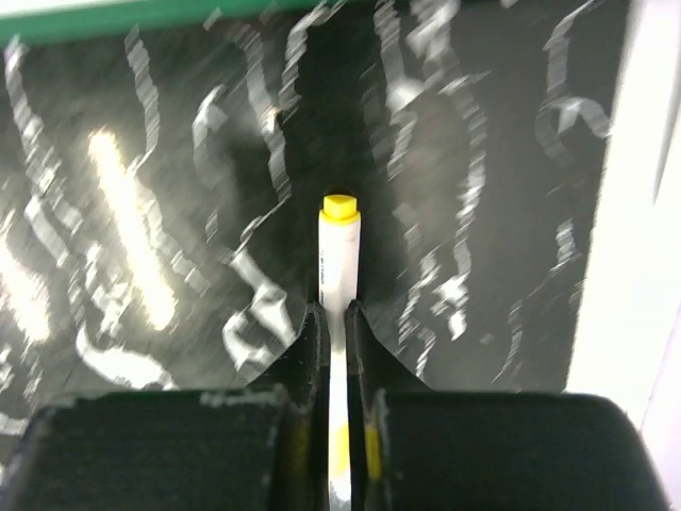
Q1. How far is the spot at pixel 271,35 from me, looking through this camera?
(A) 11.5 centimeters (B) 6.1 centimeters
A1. A

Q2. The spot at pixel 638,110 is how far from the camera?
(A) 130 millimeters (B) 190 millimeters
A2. A

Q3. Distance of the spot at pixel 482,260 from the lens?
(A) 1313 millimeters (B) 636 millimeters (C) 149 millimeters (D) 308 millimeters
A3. C

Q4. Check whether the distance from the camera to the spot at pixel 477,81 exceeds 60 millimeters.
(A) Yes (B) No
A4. A

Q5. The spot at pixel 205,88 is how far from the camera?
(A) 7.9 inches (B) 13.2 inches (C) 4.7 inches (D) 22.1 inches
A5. C

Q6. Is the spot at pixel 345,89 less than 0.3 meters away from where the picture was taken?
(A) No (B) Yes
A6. B

